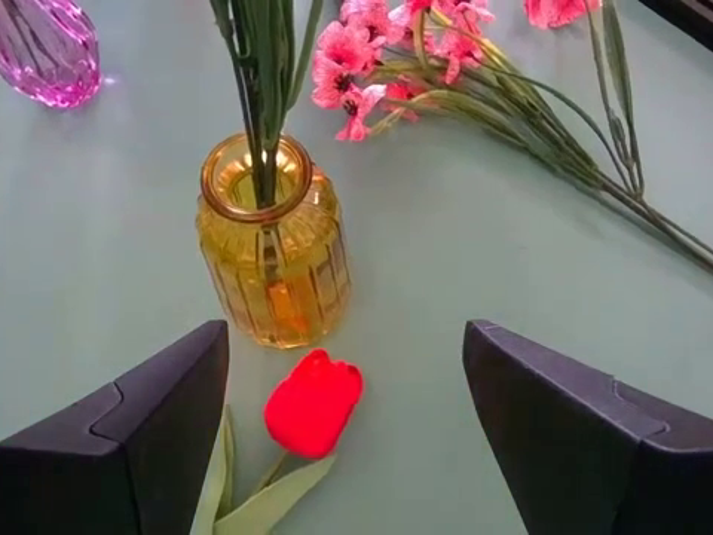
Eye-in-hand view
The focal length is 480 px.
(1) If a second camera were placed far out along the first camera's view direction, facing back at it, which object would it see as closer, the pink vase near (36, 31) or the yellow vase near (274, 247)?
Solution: the pink vase
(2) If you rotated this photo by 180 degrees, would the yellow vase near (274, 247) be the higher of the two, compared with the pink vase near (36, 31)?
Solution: yes
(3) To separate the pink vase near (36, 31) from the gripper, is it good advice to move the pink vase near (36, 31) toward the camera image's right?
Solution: no
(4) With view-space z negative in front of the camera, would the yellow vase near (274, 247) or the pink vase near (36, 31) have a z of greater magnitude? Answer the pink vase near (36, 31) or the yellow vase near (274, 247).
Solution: the pink vase
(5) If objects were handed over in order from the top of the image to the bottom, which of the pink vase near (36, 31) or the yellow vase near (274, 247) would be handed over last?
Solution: the yellow vase
